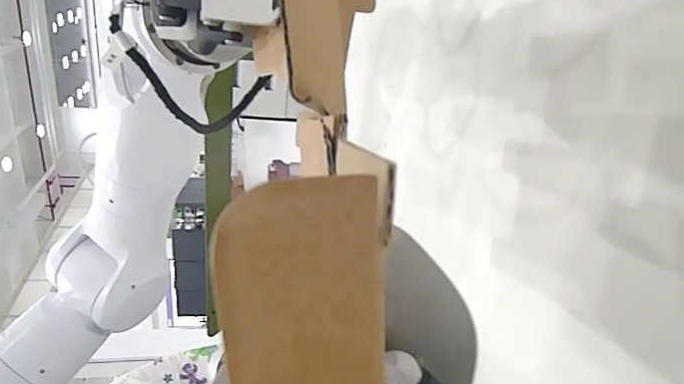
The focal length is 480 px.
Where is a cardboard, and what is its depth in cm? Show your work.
Position in the image: (297, 259)
Edge pixels: (231, 379), (383, 372)
Size in pixels = sqrt((383 - 231)^2 + (379 - 372)^2) = 152 px
Real size ≈ 2.4 cm
Depth = focal length * real size / size in pixels = 480 * 2.4 / 152 = 7.6 cm
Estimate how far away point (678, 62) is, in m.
0.172
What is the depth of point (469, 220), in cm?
32.9
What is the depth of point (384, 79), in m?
0.462
